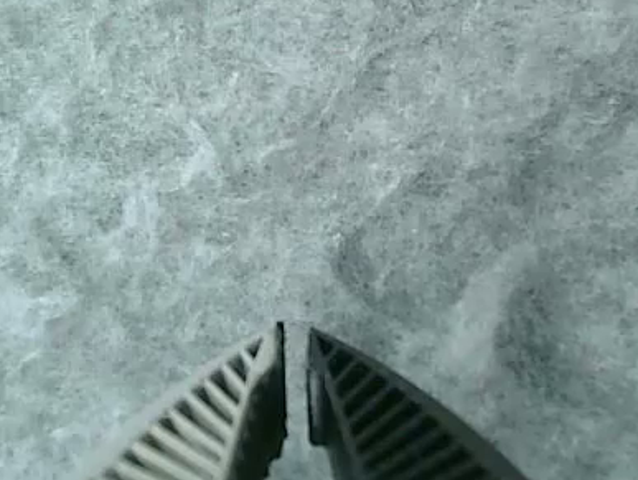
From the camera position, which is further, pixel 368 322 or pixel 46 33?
pixel 46 33

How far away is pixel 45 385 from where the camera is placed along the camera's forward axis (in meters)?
0.156

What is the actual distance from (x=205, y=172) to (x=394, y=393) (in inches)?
3.10

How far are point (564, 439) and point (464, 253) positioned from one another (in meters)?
0.043

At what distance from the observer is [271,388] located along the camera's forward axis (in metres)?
0.119

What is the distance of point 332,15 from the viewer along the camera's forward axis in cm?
18.3

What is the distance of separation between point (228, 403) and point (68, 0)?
0.410ft

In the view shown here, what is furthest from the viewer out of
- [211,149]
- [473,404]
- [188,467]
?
[211,149]

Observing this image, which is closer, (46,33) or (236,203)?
(236,203)

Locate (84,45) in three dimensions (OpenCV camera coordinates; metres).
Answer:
(-0.056, -0.047, 0.184)

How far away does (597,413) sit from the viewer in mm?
144

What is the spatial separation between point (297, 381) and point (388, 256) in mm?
32

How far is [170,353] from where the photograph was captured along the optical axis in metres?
0.155

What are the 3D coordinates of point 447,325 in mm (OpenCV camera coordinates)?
(26, 18, 152)

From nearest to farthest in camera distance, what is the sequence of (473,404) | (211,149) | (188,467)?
(188,467) < (473,404) < (211,149)

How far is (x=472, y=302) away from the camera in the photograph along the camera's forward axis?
6.02 inches

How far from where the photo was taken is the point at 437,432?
0.100 m

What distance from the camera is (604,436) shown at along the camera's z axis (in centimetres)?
14.2

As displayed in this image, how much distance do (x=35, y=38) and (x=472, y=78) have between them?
10.6cm

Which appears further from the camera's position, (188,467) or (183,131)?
(183,131)

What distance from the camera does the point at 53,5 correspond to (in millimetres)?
189

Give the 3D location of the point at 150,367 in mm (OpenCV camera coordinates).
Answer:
(-34, 26, 155)

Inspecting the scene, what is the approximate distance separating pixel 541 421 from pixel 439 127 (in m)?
0.068
